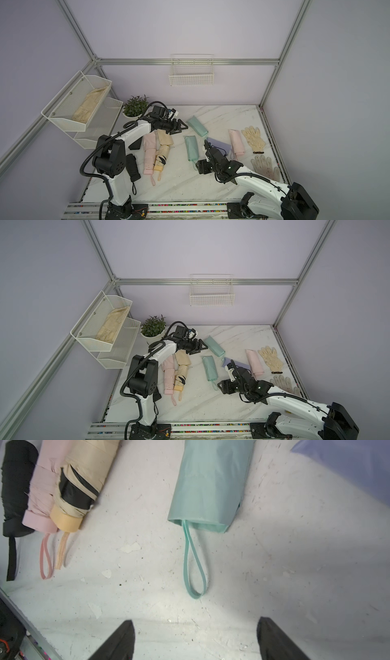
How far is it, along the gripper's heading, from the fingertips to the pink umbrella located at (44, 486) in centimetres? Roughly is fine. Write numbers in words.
twenty centimetres
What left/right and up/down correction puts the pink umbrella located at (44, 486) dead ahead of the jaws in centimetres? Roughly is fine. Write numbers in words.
twenty-three centimetres to the left, three centimetres up
